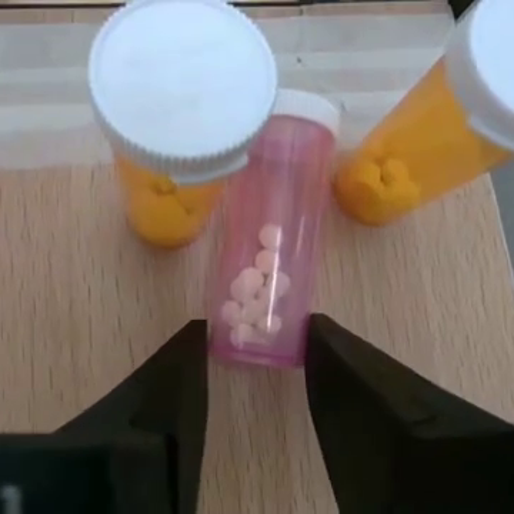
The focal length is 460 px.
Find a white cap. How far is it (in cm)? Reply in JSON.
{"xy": [182, 62], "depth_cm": 5.8}
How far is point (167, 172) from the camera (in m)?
0.063
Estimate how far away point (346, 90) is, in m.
0.127
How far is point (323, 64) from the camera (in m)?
0.128
